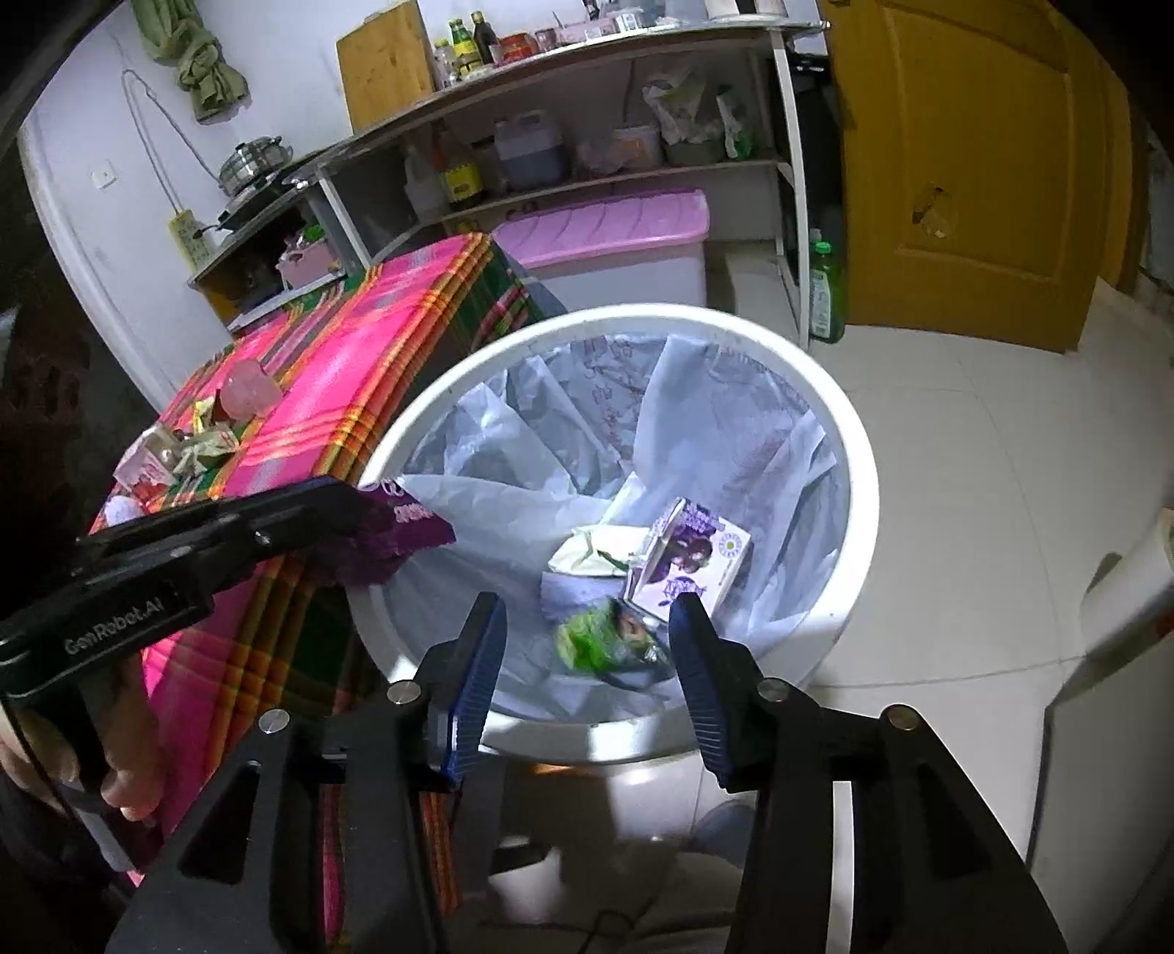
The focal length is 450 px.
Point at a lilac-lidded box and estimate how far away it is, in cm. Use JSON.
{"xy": [695, 551], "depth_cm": 25.6}
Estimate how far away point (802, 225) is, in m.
0.675
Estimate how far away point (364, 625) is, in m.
0.164
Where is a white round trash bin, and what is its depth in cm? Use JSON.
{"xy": [800, 627], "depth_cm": 12.6}
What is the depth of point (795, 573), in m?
0.220
